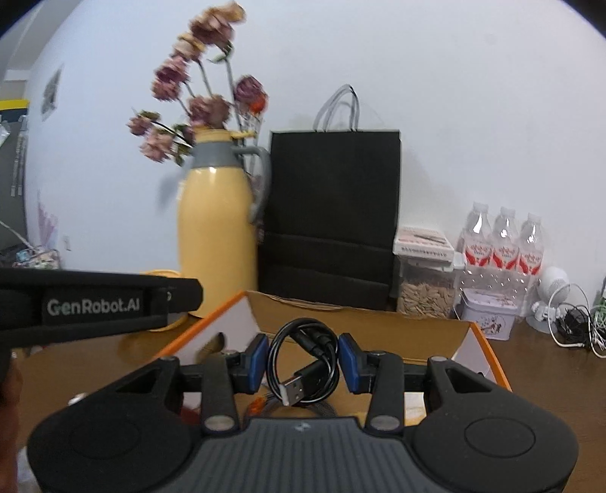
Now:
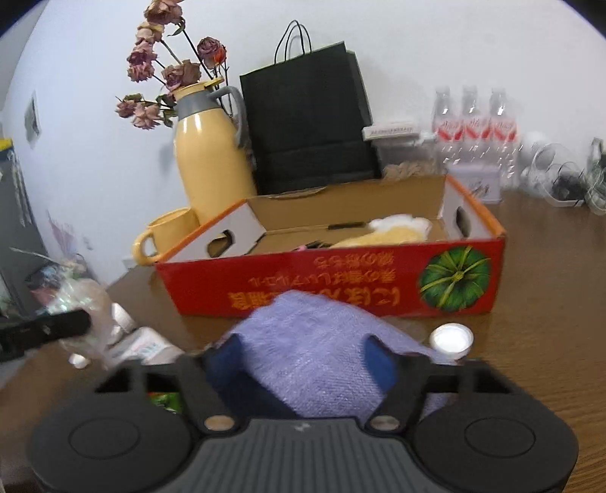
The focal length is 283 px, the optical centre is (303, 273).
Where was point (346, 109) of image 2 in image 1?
[380, 210]
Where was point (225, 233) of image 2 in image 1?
[219, 335]
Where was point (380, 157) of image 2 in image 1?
[400, 272]
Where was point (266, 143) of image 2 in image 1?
[280, 219]
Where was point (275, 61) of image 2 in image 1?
[315, 127]
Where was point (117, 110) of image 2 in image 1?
[130, 125]
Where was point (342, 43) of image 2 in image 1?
[396, 131]
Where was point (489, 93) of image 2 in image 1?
[524, 217]
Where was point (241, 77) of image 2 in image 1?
[274, 134]
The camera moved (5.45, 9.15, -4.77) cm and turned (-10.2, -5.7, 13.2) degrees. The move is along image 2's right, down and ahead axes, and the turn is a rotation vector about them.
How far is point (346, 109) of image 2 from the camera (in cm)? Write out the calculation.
In image 1: (380, 210)
Lens distortion: too large to triangulate
Depth ≈ 45.7 cm
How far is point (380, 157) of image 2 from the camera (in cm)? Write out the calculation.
In image 1: (400, 272)
Lens distortion: too large to triangulate
Depth ≈ 47.9 cm
